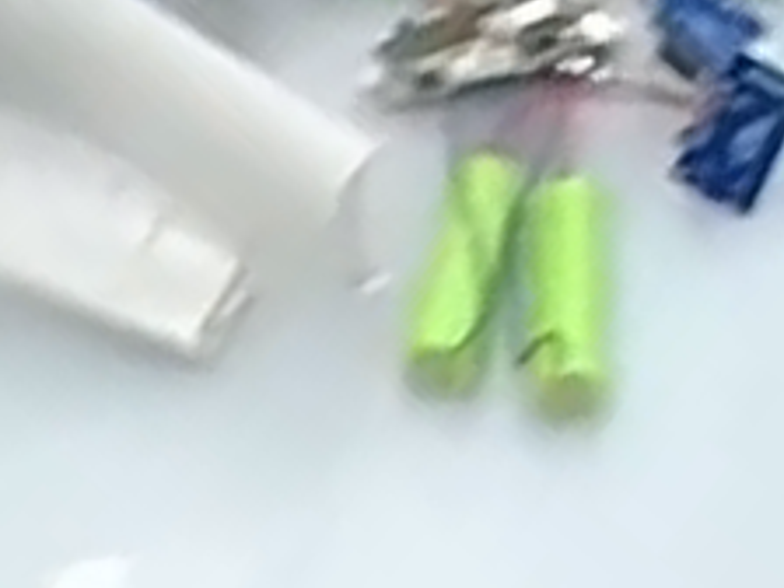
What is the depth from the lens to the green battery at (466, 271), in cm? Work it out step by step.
Edge pixels: (491, 150), (434, 395)
True size parallel to the image plane ≈ 4.6 cm
Apparent size = √((491 − 434)² + (395 − 150)²) = 252 px
Focal length ≈ 2290 px
Depth = focal length × true size ÷ apparent size = 2290 × 4.6 ÷ 252 = 41.8 cm
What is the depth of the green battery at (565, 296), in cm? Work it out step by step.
Edge pixels: (565, 172), (565, 421)
True size parallel to the image plane ≈ 4.5 cm
Apparent size = 421 − 172 = 249 px
Depth = focal length × true size ÷ apparent size = 2290 × 4.5 ÷ 249 = 41.4 cm
